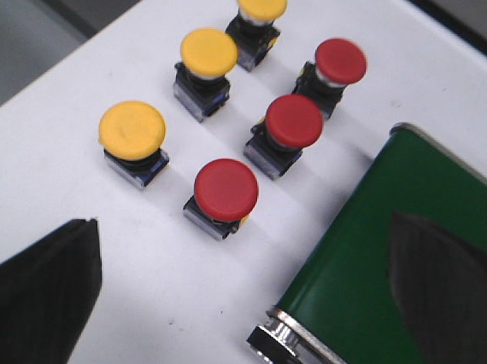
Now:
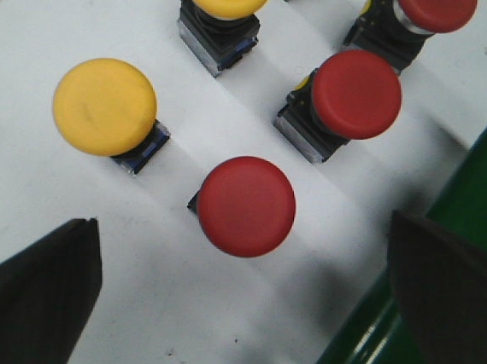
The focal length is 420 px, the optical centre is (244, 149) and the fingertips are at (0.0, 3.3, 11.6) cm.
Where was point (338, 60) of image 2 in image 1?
[282, 100]
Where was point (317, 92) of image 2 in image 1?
[269, 119]
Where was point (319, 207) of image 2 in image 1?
[280, 212]
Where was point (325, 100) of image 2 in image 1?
[274, 123]
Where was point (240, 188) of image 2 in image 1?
[221, 177]
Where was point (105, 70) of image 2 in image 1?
[133, 107]
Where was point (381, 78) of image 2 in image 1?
[309, 109]
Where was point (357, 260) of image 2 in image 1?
[308, 248]
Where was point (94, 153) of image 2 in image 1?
[125, 158]
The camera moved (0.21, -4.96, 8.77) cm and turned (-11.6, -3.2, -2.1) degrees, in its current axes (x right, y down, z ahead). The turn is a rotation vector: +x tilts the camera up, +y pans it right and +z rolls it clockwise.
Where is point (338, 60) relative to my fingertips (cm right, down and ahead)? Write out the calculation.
Same point in image 1: (282, 100)
Lens distortion: small
Corrected for the turn = (282, 100) rotated by (11.6, 3.2, 2.1) degrees = (312, 12)
Disparity in y = 12 − 60 = -48 px
Pixels from centre = 12 − 149 = -137 px
Depth = (focal length × move down − pixels from centre × move ahead) ÷ disparity = (420 × (-4.96) − (-137) × 8.77) ÷ (-48) = (-2083.2 − (-1201.49)) ÷ (-48) = -881.71 ÷ (-48) = 18.4 cm
Right of the camera = (x − centre x) × depth ÷ focal length = (338 − 244) × 18.4 ÷ 420 = 4.1 cm
Down from the camera = (y − centre y) × depth ÷ focal length = (60 − 149) × 18.4 ÷ 420 = -3.9 cm
Offset = (right, down, depth) − fingertips = (4.1, -3.9, 18.4) − (0.0, 3.3, 11.6) = (4.1, -7.2, 6.8) cm
Between the fingers? no
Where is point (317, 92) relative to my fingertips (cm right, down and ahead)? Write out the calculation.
Same point in image 1: (269, 119)
Lens distortion: small
Corrected for the turn = (269, 119) rotated by (11.6, 3.2, 2.1) degrees = (297, 32)
Disparity in y = 32 − 92 = -60 px
Pixels from centre = 32 − 149 = -117 px
Depth = (focal length × move down − pixels from centre × move ahead) ÷ disparity = (420 × (-4.96) − (-117) × 8.77) ÷ (-60) = (-2083.2 − (-1026.09)) ÷ (-60) = -1057.11 ÷ (-60) = 17.6 cm
Right of the camera = (x − centre x) × depth ÷ focal length = (317 − 244) × 17.6 ÷ 420 = 3.1 cm
Down from the camera = (y − centre y) × depth ÷ focal length = (92 − 149) × 17.6 ÷ 420 = -2.4 cm
Offset = (right, down, depth) − fingertips = (3.1, -2.4, 17.6) − (0.0, 3.3, 11.6) = (3.1, -5.7, 6.0) cm
Between the fingers? no
